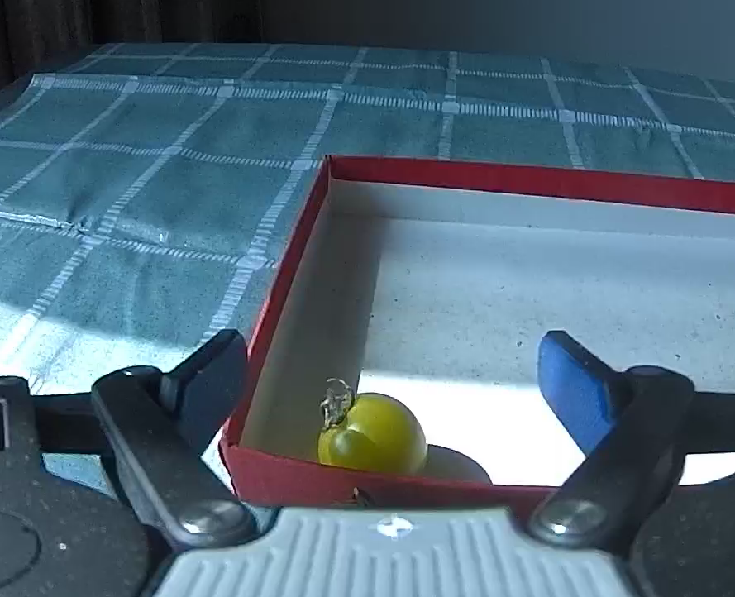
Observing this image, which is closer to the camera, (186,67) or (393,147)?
(393,147)

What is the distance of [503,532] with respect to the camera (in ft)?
0.210

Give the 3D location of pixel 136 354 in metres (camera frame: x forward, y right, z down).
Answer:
(0.249, -0.098, 0.026)

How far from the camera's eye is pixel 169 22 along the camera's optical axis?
1.040 meters

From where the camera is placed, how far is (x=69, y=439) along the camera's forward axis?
9.0 cm

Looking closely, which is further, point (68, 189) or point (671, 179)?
point (68, 189)

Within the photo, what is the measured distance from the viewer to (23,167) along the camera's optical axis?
1.223 feet

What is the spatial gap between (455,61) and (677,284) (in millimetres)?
356

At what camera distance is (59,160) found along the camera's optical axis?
377mm

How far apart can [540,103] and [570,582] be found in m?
0.470

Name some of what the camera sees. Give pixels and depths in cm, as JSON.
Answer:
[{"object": "shallow red box", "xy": [699, 188], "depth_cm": 30.5}, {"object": "green tomato", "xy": [373, 434], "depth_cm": 17.9}]

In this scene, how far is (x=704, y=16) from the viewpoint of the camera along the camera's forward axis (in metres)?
0.911

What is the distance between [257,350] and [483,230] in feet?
0.506

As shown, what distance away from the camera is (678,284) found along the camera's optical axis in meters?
0.283

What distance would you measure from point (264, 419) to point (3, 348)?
130mm

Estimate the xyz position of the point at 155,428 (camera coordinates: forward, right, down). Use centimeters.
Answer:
(8.7, -3.1, 2.0)

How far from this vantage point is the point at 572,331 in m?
0.260

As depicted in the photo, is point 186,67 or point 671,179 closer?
point 671,179
